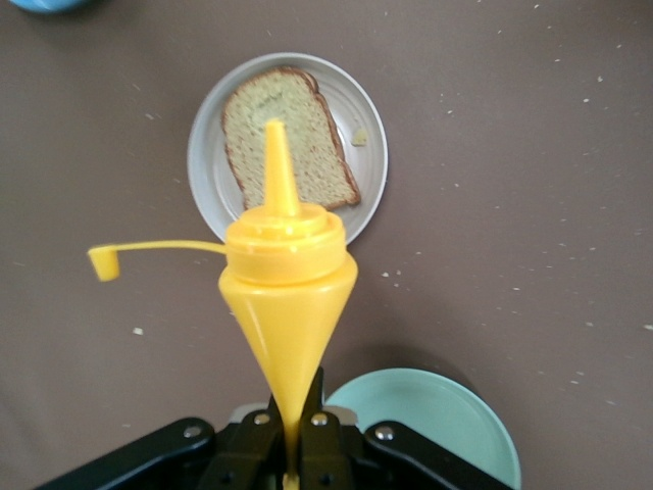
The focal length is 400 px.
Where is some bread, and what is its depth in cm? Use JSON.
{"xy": [284, 94], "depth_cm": 36.8}
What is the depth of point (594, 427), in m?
0.355
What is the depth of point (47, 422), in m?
0.507
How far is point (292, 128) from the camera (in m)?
0.371
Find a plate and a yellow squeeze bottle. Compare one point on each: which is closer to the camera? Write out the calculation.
Plate: pixel (418, 398), depth: about 38.1 cm
Yellow squeeze bottle: pixel (289, 276), depth: about 11.2 cm
Compare the depths: 11.2 < 38.1
Answer: yellow squeeze bottle
